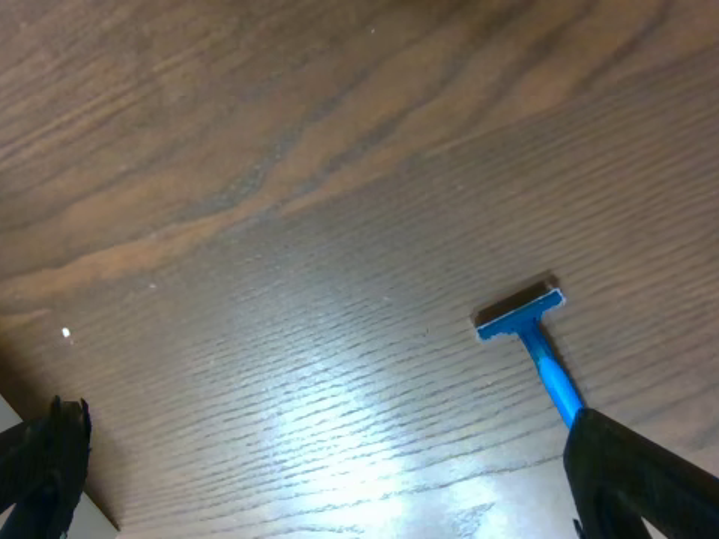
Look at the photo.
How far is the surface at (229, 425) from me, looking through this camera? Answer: 26.4 centimeters
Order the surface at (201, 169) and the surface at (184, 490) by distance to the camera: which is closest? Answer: the surface at (201, 169)
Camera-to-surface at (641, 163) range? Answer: 22.1 centimeters
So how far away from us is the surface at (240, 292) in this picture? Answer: 24.6 centimeters
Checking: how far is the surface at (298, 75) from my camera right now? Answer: 22.2 centimeters
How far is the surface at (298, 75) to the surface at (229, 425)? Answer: 18.6 centimeters
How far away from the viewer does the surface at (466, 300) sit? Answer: 23.9 centimeters
